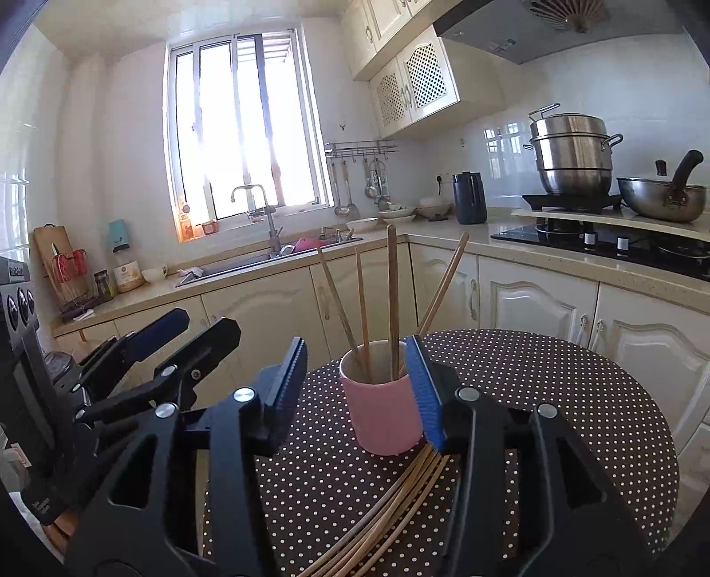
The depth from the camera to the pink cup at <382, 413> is 22.4 centimetres.
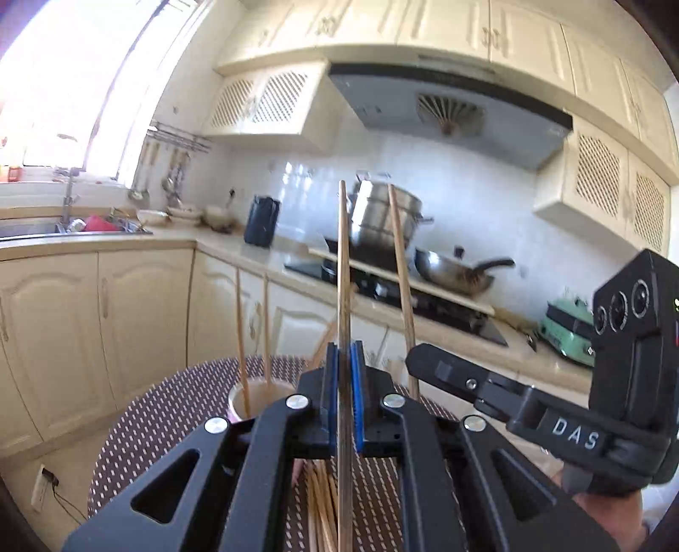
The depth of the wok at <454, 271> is 73.6 centimetres.
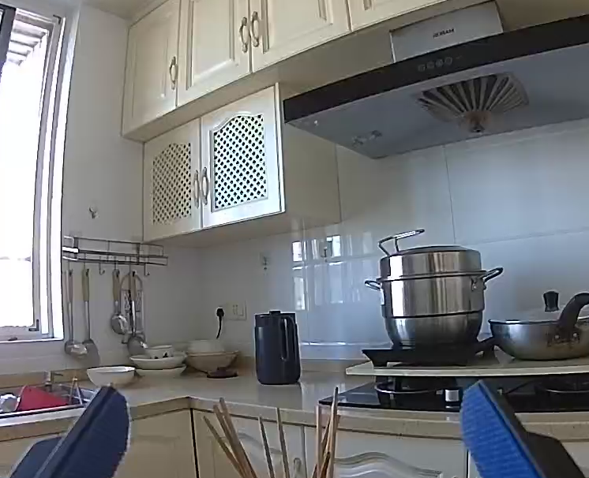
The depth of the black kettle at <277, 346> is 144.6 centimetres.
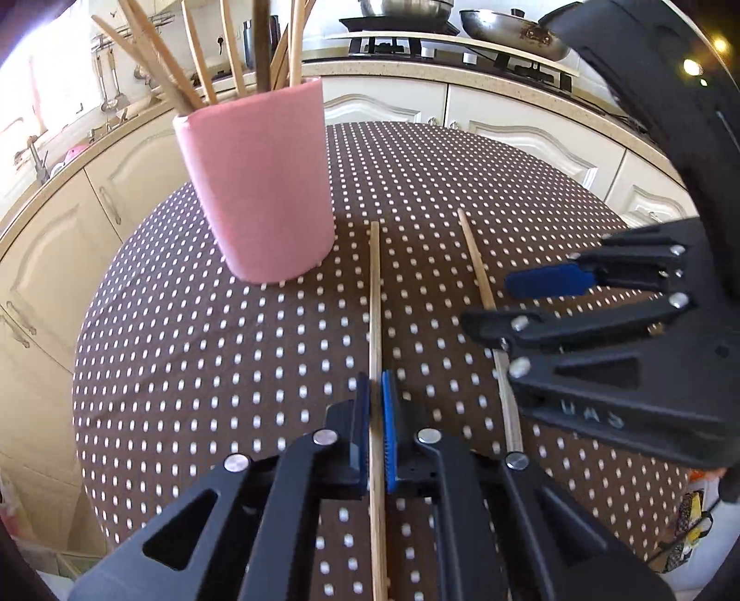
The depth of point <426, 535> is 8.9 centimetres.
